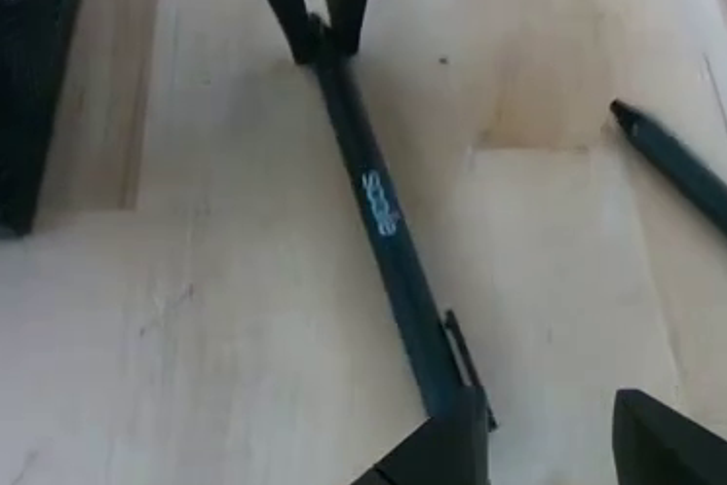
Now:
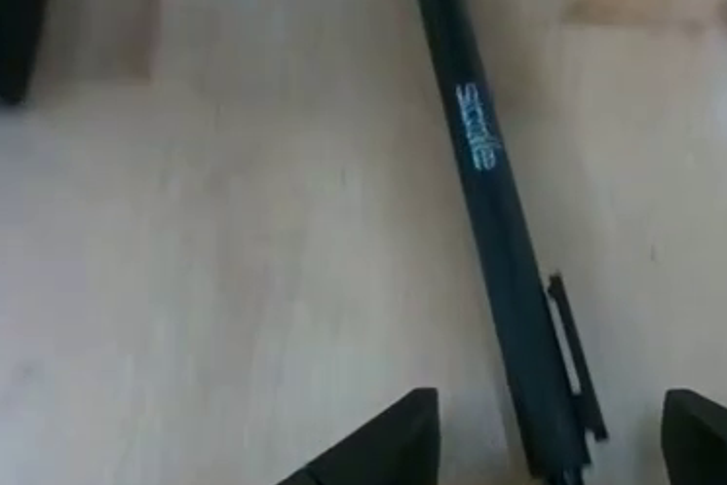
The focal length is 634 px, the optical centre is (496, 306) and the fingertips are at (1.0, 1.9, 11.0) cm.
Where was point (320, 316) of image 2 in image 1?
[281, 399]
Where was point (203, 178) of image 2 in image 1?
[178, 286]
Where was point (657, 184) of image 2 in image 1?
[554, 277]
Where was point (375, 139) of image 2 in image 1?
[312, 243]
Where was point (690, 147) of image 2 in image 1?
[579, 243]
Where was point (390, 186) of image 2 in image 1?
[332, 284]
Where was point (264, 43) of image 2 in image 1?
[225, 170]
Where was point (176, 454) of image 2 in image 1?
out of view
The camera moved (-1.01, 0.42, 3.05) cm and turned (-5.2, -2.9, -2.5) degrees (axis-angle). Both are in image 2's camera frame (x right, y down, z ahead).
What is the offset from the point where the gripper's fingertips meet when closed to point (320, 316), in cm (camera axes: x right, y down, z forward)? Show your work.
In image 1: (281, 399)
Lens distortion: small, but there's too little parallax to triangulate reliably
Estimated depth: about 11.7 cm
Right of the camera = (x - centre x) * depth / focal length = (320 - 496) * 11.7 / 634 = -3.2 cm
Down from the camera = (y - centre y) * depth / focal length = (316 - 306) * 11.7 / 634 = 0.2 cm
From the fingertips = (right, down, depth) - fingertips = (-3.2, 0.2, 11.7) - (1.0, 1.9, 11.0) = (-4.2, -1.7, 0.7) cm
Between the fingers? maybe
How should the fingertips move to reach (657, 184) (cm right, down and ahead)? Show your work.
In image 1: (554, 277)
Lens distortion: small
Without the rotation = (554, 277) rotated by (5.2, 2.9, 2.5) degrees = (590, 222)
Disparity in x = 590 - 657 = -67 px
Pixels from centre = 590 - 496 = 94 px
Depth = (focal length * move right - pixels from centre * move ahead) / disparity = (634 * (-1.01) - 94 * 3.05) / (-67) = (-640.34 - 286.7) / (-67) = -927.04 / (-67) = 13.8 cm
Right of the camera = (x - centre x) * depth / focal length = (657 - 496) * 13.8 / 634 = 3.5 cm
Down from the camera = (y - centre y) * depth / focal length = (184 - 306) * 13.8 / 634 = -2.7 cm
From the fingertips = (right, down, depth) - fingertips = (3.5, -2.7, 13.8) - (1.0, 1.9, 11.0) = (2.5, -4.6, 2.8) cm
Between the fingers? no
